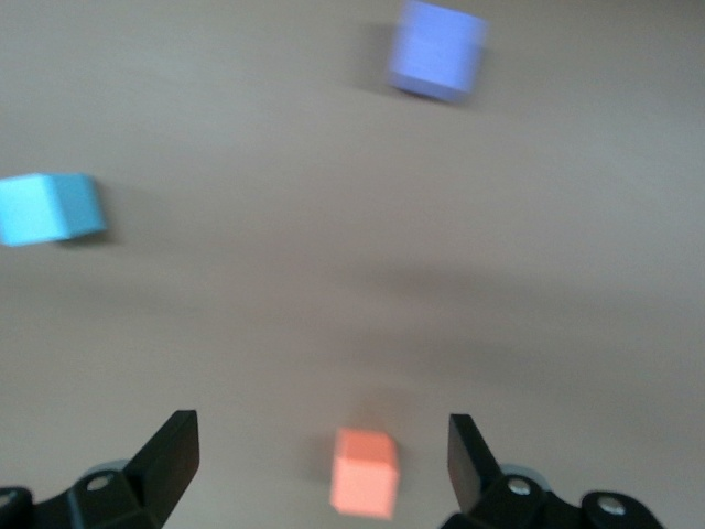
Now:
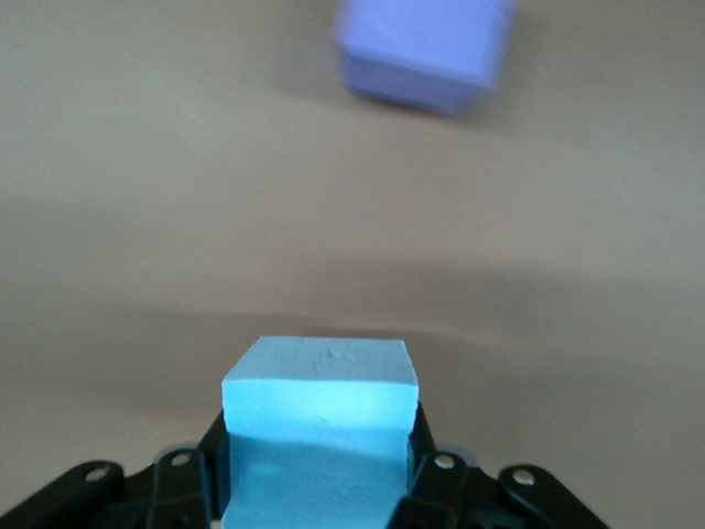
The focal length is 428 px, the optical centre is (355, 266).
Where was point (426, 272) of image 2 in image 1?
[434, 186]
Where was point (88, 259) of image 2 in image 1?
[257, 176]
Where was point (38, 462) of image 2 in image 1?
[224, 287]
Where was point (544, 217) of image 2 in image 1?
[497, 157]
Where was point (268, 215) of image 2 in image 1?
[352, 154]
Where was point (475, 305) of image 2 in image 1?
[459, 205]
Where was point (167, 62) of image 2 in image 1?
[304, 73]
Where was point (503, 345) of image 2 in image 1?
[474, 227]
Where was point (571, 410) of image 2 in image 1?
[511, 265]
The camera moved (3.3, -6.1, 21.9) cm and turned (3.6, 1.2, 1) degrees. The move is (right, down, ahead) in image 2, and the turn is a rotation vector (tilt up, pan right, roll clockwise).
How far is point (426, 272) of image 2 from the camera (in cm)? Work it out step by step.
Match in image 1: (434, 186)
Lens distortion: small
Without the rotation = (434, 186) rotated by (-3.6, -1.2, -1) degrees = (423, 213)
Shift in y = 213 - 272 = -59 px
Pixels from centre = 213 - 266 = -53 px
Depth = (focal length * move down - pixels from centre * move ahead) / shift = (428 * (-6.1) - (-53) * 21.9) / (-59) = (-2610.8 - (-1160.7)) / (-59) = -1450.1 / (-59) = 24.6 cm
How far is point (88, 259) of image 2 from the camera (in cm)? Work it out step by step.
Match in image 1: (257, 176)
Lens distortion: small
Without the rotation = (257, 176) rotated by (-3.6, -1.2, -1) degrees = (247, 205)
Shift in x = 247 - 88 = 159 px
Pixels from centre = 247 - 355 = -108 px
Depth = (focal length * move right - pixels from centre * move ahead) / shift = (428 * 3.3 - (-108) * 21.9) / 159 = (1412.4 - (-2365.2)) / 159 = 3777.6 / 159 = 23.8 cm
